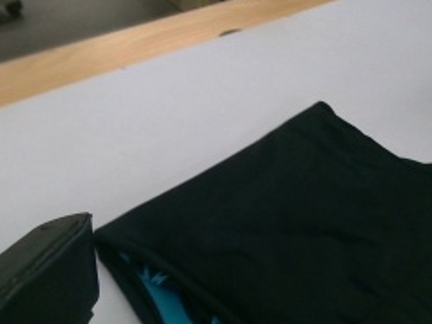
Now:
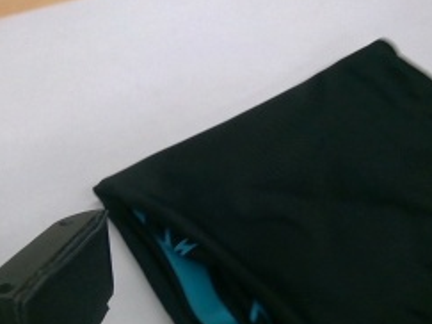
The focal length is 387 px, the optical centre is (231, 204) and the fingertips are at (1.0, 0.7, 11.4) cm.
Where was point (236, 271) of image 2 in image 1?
[198, 294]
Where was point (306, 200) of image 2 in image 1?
[258, 236]
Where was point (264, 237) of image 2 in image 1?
[222, 267]
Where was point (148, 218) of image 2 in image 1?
[131, 257]
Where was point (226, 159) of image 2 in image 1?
[194, 207]
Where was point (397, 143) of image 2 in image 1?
[332, 185]
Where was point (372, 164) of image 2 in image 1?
[312, 204]
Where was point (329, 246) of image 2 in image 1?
[275, 271]
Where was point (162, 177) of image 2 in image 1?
[142, 224]
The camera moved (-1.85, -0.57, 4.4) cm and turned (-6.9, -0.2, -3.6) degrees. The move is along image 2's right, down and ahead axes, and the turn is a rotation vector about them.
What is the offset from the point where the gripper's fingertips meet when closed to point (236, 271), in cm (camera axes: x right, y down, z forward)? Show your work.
In image 1: (198, 294)
Lens distortion: small
With the camera's turn undone = (198, 294) rotated by (6.9, 0.2, 3.6) degrees = (196, 244)
Parallax in x = 196 - 236 = -40 px
Pixels from centre = 196 - 231 = -35 px
Depth = (focal length * move right - pixels from centre * move ahead) / parallax = (387 * (-1.85) - (-35) * 4.4) / (-40) = (-715.95 - (-154)) / (-40) = -561.95 / (-40) = 14.0 cm
Right of the camera = (x - centre x) * depth / focal length = (236 - 231) * 14.0 / 387 = 0.2 cm
Down from the camera = (y - centre y) * depth / focal length = (271 - 204) * 14.0 / 387 = 2.4 cm
From the fingertips = (right, down, depth) - fingertips = (0.2, 2.4, 14.0) - (1.0, 0.7, 11.4) = (-0.8, 1.7, 2.6) cm
Would the fingertips close on that exact spot? no
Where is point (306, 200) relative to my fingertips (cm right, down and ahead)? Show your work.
In image 1: (258, 236)
Lens distortion: small
With the camera's turn undone = (258, 236) rotated by (6.9, 0.2, 3.6) degrees = (259, 191)
Parallax in x = 259 - 306 = -47 px
Pixels from centre = 259 - 231 = 28 px
Depth = (focal length * move right - pixels from centre * move ahead) / parallax = (387 * (-1.85) - 28 * 4.4) / (-47) = (-715.95 - 123.2) / (-47) = -839.15 / (-47) = 17.9 cm
Right of the camera = (x - centre x) * depth / focal length = (306 - 231) * 17.9 / 387 = 3.5 cm
Down from the camera = (y - centre y) * depth / focal length = (200 - 204) * 17.9 / 387 = -0.2 cm
From the fingertips = (right, down, depth) - fingertips = (3.5, -0.2, 17.9) - (1.0, 0.7, 11.4) = (2.5, -0.9, 6.5) cm
Would the fingertips close on that exact spot? no
